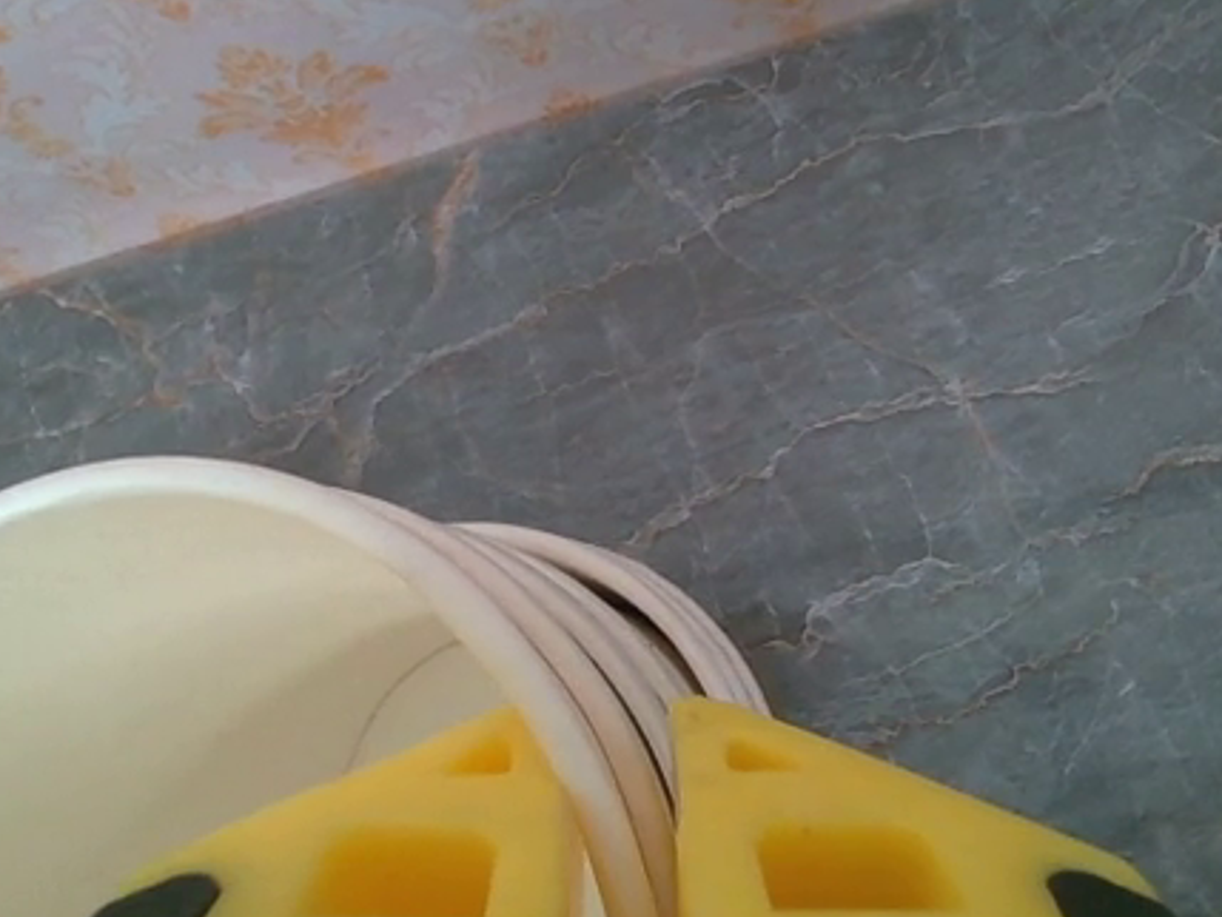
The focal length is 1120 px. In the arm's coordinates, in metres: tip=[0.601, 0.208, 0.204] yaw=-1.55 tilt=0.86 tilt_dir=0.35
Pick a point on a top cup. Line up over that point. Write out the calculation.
Top cup: at (75, 710)
Where the gripper would land: (631, 748)
Error right in the image: about -0.062 m
Error up in the image: about 0.003 m
Image right, in the arm's axes = (cos(yaw), sin(yaw)) = (cos(-1.55), sin(-1.55)) = (0.021, -1.000)
Image up, in the arm's axes = (-sin(yaw), cos(yaw)) = (1.000, 0.021)
Move = error right * image right + error up * image up = -0.062 * (0.021, -1.000) + 0.003 * (1.000, 0.021) = (0.002, 0.062) m
Target = tip + move = (0.601, 0.208) + (0.002, 0.062) = (0.603, 0.270) m
Length of the move = sqrt(0.002^2 + 0.062^2) = 0.062 m
Already lined up (within 0.02 m)? 0.062 >= 0.02, so no
